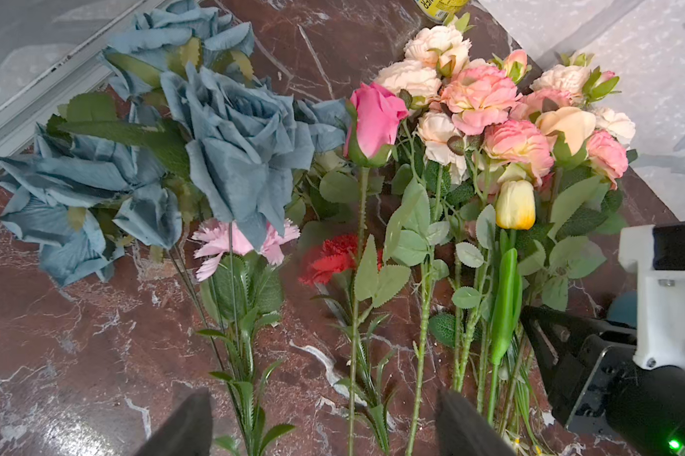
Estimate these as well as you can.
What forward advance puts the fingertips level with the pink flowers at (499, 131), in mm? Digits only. 254
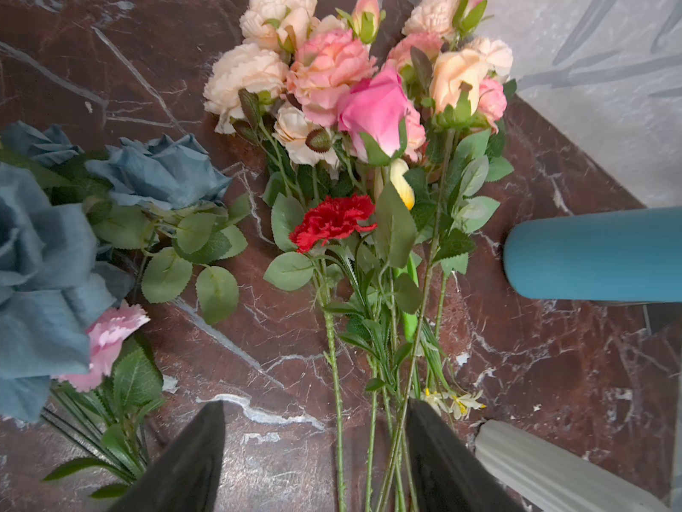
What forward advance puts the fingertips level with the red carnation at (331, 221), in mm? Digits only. 139
